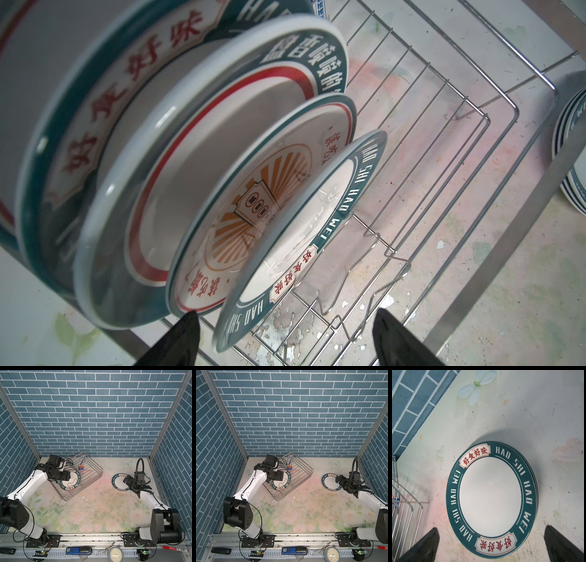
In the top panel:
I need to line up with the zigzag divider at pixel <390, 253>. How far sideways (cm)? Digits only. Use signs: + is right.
14.0
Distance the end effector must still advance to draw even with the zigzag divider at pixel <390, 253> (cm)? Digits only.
14.7
